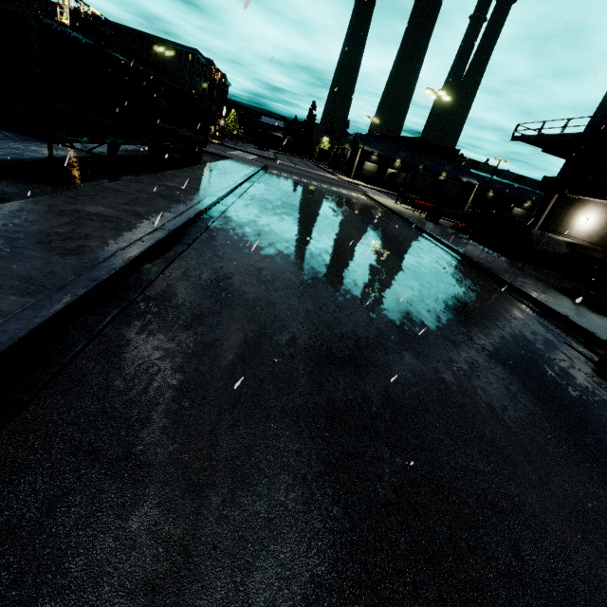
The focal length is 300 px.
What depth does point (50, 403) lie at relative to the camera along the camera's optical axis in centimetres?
278

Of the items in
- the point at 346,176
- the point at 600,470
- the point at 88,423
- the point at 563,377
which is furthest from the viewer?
the point at 346,176

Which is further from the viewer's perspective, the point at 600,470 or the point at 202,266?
the point at 202,266

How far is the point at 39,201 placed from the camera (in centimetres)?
630

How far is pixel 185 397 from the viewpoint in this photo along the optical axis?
3227mm

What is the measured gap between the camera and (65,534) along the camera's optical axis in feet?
6.57

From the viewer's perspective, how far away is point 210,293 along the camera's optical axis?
534cm

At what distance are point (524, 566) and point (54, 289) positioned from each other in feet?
18.7

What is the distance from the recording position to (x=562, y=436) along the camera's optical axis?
14.3ft

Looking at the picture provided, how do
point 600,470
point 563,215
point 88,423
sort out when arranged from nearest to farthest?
point 88,423 → point 600,470 → point 563,215

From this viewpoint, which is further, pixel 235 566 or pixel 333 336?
pixel 333 336

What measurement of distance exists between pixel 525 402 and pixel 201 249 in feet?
22.8

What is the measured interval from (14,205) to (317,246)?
729 centimetres

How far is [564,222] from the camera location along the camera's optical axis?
22297mm

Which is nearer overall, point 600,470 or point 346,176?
point 600,470

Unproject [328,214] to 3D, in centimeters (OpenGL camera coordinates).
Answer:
(133, 470, -1608)

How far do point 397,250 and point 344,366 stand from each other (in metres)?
9.37

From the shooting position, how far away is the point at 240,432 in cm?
303

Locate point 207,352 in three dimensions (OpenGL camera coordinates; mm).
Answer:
(-1255, -637, -3955)

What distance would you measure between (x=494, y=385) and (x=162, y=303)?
5.59 m

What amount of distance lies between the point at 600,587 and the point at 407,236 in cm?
1557

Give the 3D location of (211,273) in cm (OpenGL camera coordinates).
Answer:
(-184, 60, -605)

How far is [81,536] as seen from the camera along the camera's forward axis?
6.61 feet
